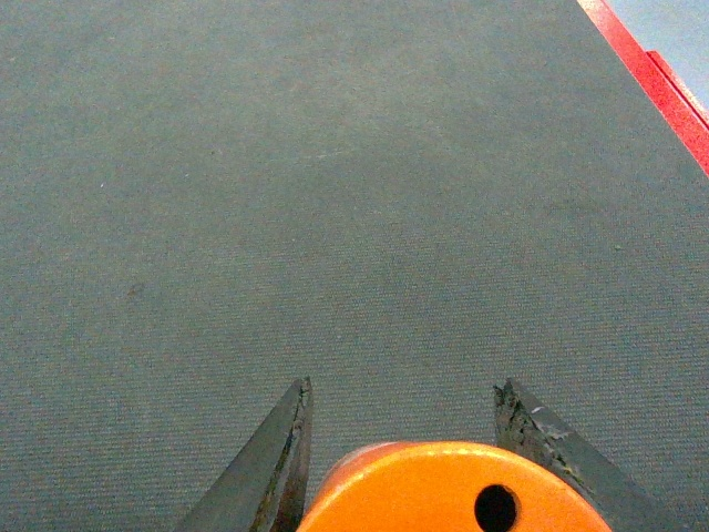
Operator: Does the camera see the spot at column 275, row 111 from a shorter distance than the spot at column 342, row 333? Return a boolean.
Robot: false
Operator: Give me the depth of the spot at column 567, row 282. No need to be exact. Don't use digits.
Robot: ten inches
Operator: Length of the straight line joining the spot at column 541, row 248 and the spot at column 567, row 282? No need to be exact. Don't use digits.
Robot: one inch
